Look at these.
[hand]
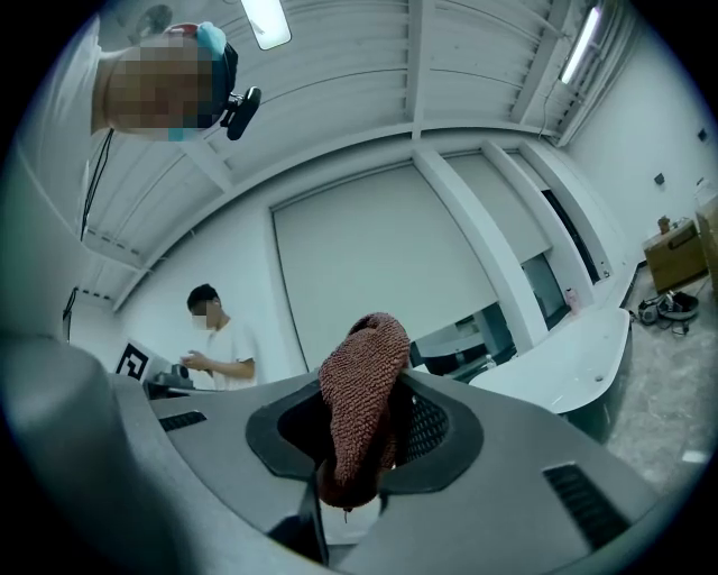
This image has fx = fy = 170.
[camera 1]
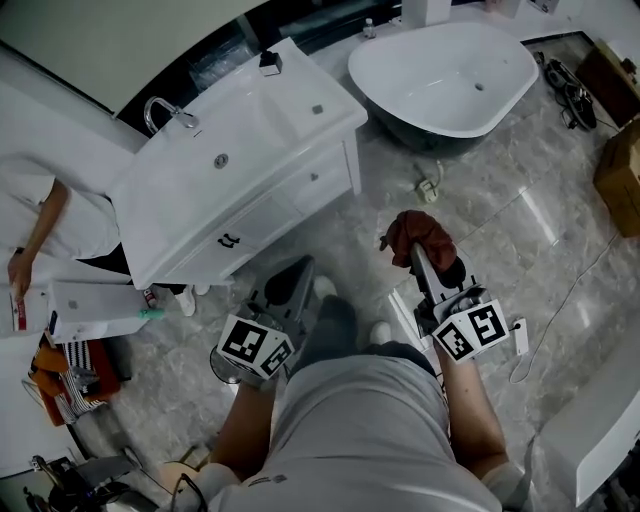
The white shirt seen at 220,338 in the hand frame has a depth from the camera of 0.83 m.
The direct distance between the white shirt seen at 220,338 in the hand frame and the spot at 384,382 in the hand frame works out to 1.20 m.
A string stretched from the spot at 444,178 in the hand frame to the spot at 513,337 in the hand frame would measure 1.46 m.
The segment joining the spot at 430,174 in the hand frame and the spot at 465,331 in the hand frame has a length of 1.61 m.
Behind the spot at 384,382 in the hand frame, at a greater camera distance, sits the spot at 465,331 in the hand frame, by 1.53 m.
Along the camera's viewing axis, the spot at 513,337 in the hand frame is 1.06 m out.
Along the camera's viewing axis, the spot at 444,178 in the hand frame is 1.27 m out.
